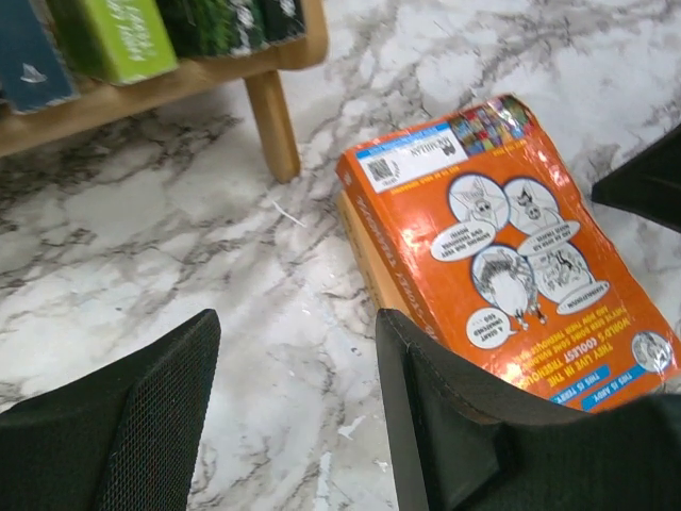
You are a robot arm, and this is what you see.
Ignoring sideways offset, the orange book near (519, 290) is ahead of the fingertips along the gripper's pointing direction by 70 millimeters.
The sideways correction needed to align the end effector with the green book near (116, 43) is 66 millimeters left.
Horizontally, the orange book near (519, 290) is offset from the gripper to the right.
Measured along the approach axis, the fingertips are short of the green book near (116, 43) by 86 millimeters.
